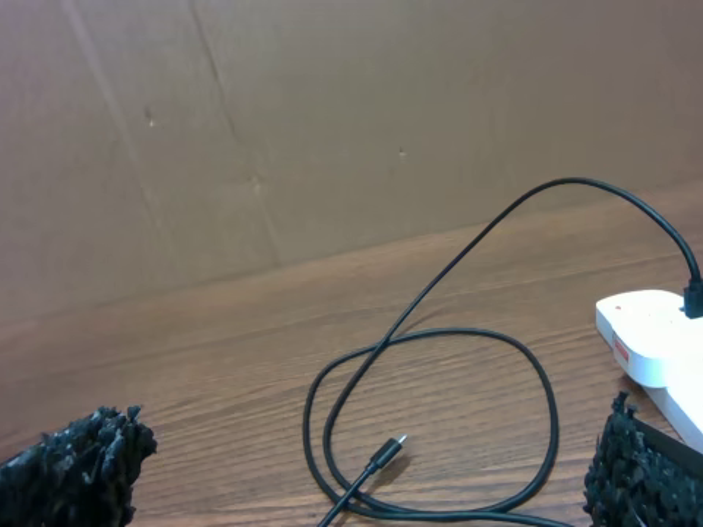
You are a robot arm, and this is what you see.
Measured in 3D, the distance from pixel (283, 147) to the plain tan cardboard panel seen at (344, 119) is 8.5 centimetres.
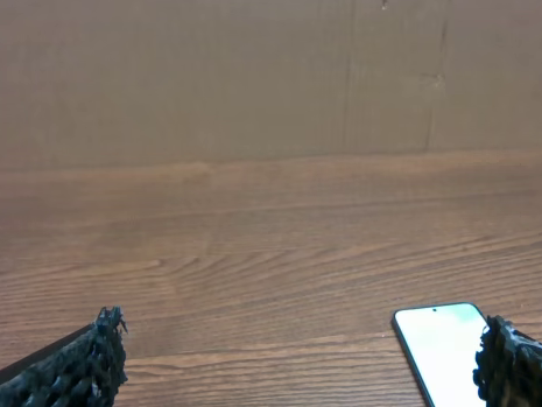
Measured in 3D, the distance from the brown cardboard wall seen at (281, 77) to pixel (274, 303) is 36.2 centimetres.
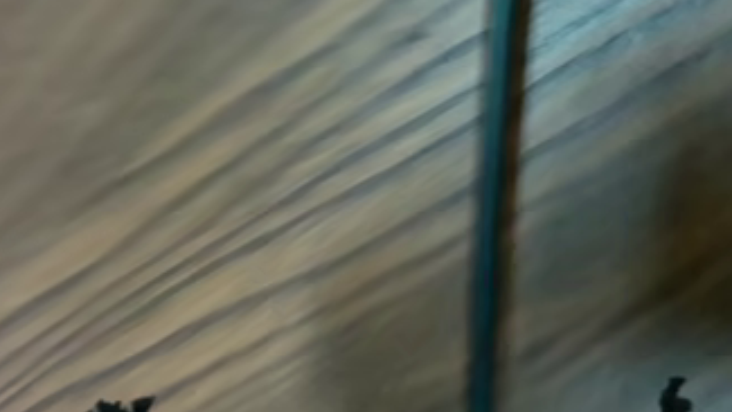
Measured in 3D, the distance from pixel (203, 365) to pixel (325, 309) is 3.3 centimetres.
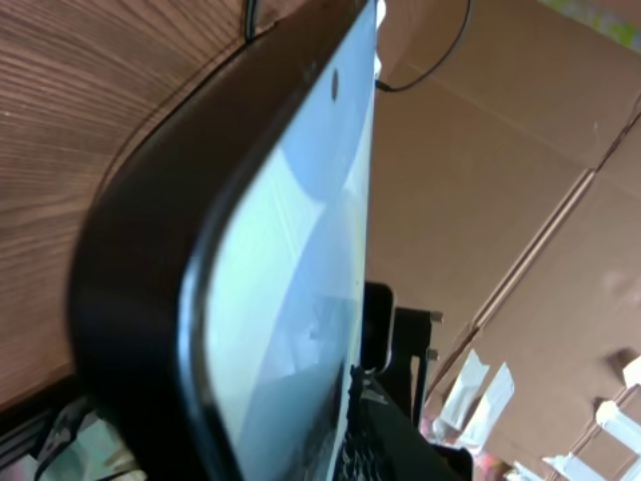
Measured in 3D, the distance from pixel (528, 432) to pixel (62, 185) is 99.7 centimetres.
